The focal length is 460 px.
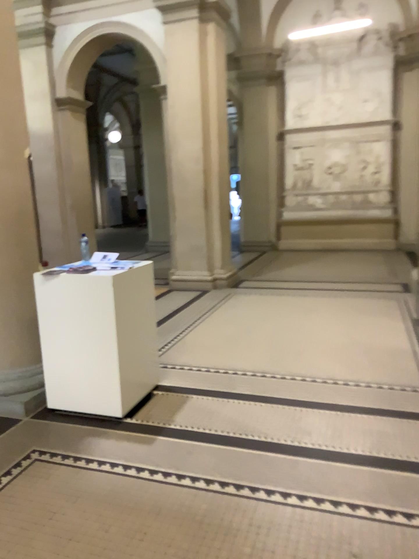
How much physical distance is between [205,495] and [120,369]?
1.06 m

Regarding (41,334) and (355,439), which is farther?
(41,334)

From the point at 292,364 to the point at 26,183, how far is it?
2.55 metres

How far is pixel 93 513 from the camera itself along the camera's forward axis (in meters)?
2.19

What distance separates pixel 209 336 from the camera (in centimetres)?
478

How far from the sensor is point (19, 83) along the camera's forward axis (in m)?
3.28

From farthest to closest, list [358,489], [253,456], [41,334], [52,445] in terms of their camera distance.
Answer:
[41,334] → [52,445] → [253,456] → [358,489]

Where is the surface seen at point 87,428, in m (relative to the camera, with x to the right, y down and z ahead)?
(-0.79, 1.01, 3.01)

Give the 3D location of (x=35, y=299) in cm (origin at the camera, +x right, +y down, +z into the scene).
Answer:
(-119, 18, 316)

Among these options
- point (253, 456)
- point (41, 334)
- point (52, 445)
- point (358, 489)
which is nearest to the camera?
point (358, 489)

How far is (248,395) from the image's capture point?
3.39 meters

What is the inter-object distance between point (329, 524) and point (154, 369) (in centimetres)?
186

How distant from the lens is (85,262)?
130 inches

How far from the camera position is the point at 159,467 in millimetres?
2537

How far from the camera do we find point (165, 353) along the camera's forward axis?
4.34 meters

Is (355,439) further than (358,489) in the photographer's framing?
Yes

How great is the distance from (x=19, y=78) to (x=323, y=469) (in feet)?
10.7

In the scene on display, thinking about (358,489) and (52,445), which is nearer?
(358,489)

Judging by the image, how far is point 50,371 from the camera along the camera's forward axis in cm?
321

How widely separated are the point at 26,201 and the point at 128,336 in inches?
47.9

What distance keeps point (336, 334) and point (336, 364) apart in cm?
82

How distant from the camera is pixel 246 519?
2111 millimetres

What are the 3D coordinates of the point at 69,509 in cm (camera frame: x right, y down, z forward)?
(-67, 114, 222)
